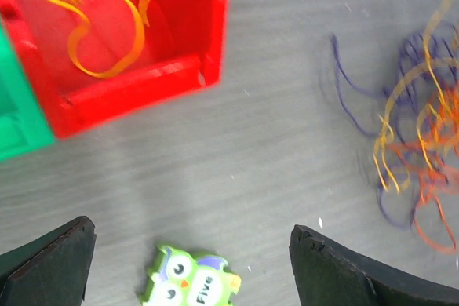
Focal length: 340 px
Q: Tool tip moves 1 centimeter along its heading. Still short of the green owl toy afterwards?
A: Yes
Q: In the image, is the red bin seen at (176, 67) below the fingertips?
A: No
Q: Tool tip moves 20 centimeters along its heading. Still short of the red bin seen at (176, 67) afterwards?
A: No
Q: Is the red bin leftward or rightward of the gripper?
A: left
